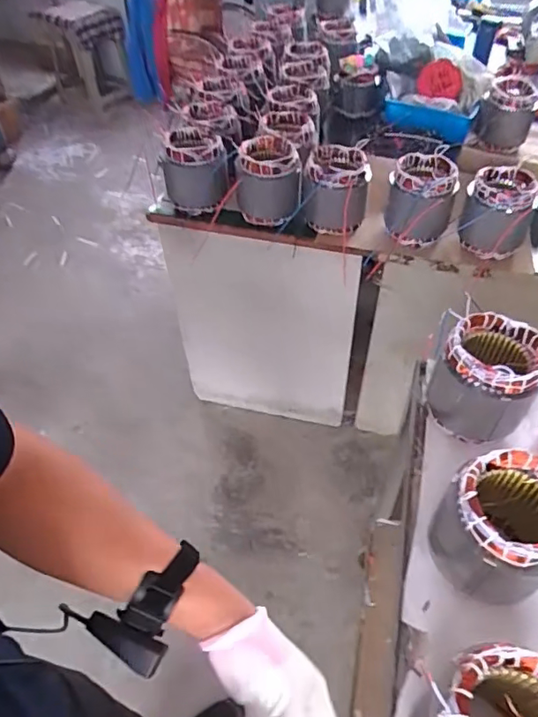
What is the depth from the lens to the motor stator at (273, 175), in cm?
130.2
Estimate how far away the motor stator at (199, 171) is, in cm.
131.9
